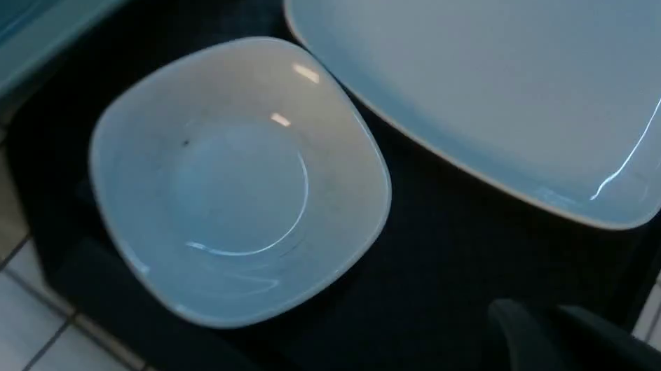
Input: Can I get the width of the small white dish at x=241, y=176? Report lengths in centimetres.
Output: The small white dish at x=241, y=176: about 12.6 centimetres.
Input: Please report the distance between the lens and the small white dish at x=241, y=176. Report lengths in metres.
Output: Depth: 0.307 metres.
